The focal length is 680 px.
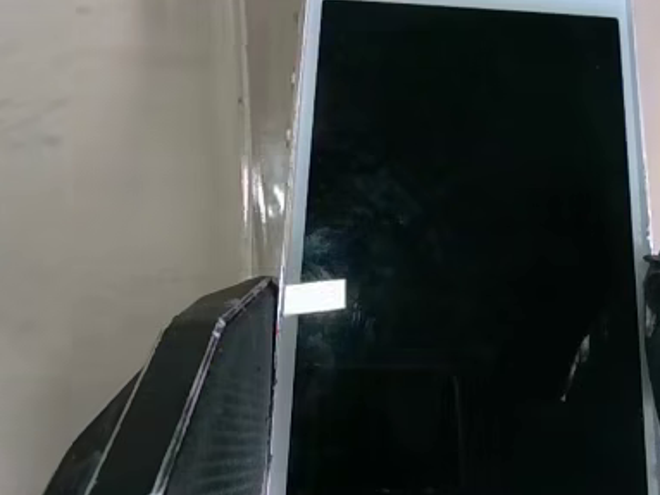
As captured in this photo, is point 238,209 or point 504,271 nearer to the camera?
point 504,271

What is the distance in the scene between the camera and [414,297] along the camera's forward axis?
9.8cm

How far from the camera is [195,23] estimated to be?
129 mm

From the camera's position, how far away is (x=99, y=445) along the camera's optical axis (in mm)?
65

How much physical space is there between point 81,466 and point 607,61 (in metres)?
0.096

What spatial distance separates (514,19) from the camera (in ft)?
0.361

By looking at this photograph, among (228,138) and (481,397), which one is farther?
(228,138)

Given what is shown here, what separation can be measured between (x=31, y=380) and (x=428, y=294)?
0.064m

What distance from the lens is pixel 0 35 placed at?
12.4 cm

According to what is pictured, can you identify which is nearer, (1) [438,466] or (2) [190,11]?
(1) [438,466]

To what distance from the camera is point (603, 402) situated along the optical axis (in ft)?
0.300

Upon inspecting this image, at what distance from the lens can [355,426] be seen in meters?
0.093

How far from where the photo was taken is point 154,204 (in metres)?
0.119

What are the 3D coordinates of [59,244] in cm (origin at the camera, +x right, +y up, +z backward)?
(-4.4, 0.1, -11.6)

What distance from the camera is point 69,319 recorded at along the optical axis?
0.114 meters

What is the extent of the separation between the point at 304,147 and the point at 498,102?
0.032 metres

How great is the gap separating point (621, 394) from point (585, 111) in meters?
0.045

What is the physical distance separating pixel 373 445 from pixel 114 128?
2.79 inches

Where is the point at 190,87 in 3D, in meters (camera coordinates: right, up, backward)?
(-0.025, 0.029, -0.125)

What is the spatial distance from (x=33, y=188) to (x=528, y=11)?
88mm

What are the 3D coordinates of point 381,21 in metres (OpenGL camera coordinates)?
(0.009, 0.037, -0.111)
